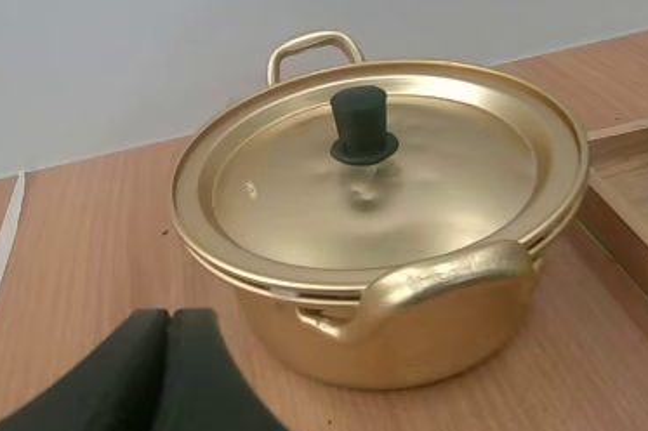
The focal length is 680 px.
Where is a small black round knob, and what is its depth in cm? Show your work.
Location: (365, 141)
Edge pixels: (364, 86), (364, 164)
Apparent size = 164 - 86 = 78 px
True size ~ 3.2 cm
Depth = focal length * true size / apparent size = 680 * 3.2 / 78 = 27.9 cm
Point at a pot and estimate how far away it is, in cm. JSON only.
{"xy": [381, 205], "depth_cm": 25.6}
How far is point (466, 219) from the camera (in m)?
0.24
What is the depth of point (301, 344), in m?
0.26
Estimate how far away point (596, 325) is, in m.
0.28
